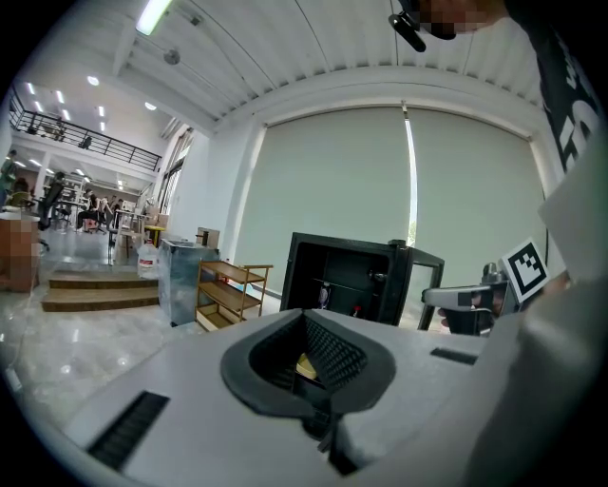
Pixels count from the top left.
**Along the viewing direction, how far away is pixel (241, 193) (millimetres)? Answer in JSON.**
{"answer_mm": 1658}

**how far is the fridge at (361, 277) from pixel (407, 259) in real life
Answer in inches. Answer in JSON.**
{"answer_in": 16.4}

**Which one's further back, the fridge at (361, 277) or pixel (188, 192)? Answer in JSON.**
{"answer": "pixel (188, 192)"}

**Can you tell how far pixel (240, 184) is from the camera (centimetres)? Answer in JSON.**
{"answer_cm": 162.5}

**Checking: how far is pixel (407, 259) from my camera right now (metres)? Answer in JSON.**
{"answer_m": 0.324}

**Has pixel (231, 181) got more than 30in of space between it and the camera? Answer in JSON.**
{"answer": true}

